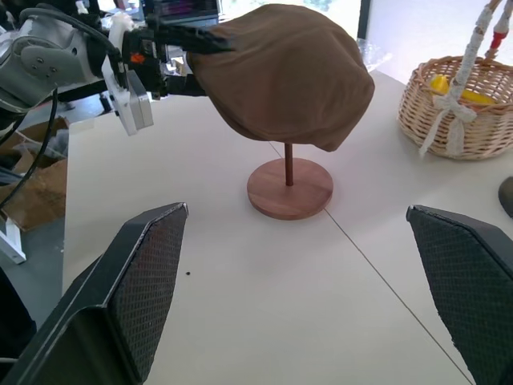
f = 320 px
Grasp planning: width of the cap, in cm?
19.4 cm
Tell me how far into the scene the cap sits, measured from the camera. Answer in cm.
32.9 cm
